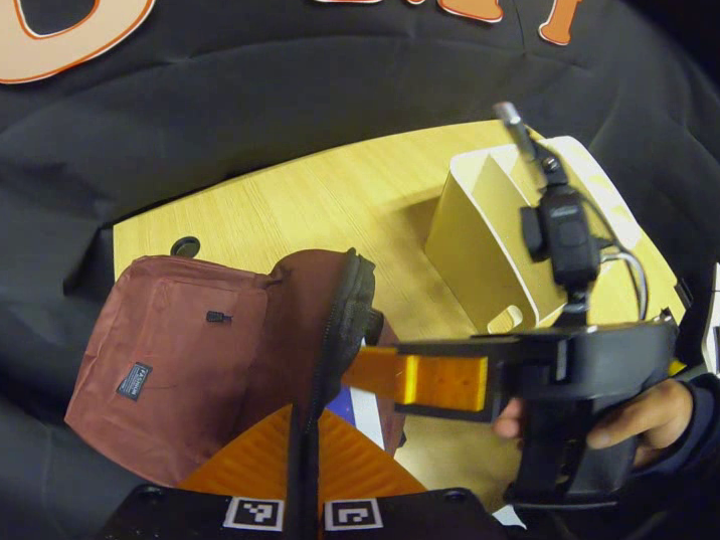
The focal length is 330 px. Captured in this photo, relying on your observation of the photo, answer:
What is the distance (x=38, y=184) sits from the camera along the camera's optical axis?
0.891ft

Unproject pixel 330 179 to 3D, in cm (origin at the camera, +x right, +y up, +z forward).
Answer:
(-5.0, 19.1, 57.4)

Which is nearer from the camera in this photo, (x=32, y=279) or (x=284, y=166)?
(x=32, y=279)

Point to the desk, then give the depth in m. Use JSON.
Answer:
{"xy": [298, 208], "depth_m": 0.534}

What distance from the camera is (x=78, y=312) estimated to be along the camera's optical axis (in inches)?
14.40

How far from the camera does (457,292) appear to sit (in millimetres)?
464

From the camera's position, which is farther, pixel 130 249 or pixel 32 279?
pixel 130 249

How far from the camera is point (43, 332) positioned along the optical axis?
301 mm

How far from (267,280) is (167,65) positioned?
32.6 cm

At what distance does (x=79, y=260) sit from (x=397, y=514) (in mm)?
584

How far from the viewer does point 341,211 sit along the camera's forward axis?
1.768ft

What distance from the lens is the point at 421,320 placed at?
0.454 m

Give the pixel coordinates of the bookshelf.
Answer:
(500, 237)

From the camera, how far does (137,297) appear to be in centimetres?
29.0

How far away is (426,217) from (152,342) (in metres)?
0.472

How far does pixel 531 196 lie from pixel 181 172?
1.835 ft

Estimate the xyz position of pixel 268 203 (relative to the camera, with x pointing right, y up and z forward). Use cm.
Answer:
(-15.4, 13.3, 53.3)

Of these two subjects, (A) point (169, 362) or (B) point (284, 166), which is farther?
(B) point (284, 166)

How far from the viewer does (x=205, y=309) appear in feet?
0.984
